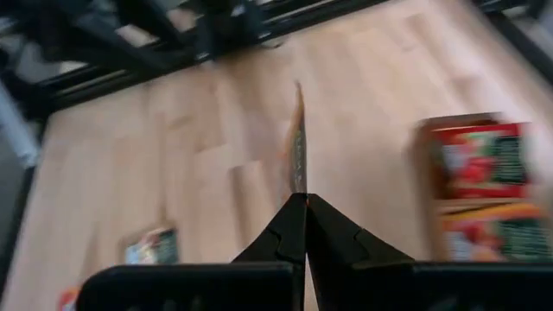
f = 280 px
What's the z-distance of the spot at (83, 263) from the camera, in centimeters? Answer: 35.2 centimeters
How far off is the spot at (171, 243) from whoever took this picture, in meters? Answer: 0.340 meters
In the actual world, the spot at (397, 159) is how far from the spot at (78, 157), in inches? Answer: 18.6 inches
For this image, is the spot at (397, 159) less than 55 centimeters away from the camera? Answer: yes
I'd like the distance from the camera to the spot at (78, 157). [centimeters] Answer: 43.9 centimeters
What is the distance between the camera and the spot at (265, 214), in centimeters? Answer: 33.4 centimeters
